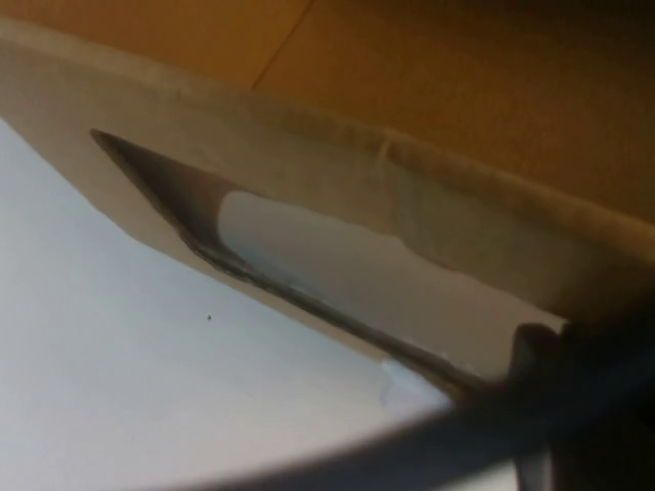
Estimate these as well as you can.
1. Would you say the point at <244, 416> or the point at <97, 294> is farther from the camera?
It would be the point at <97, 294>.
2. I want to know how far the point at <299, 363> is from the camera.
That's 38.4 centimeters.
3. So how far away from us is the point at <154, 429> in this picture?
It's about 38.1 centimeters away.
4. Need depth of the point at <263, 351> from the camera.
Roughly 39.2 centimeters.
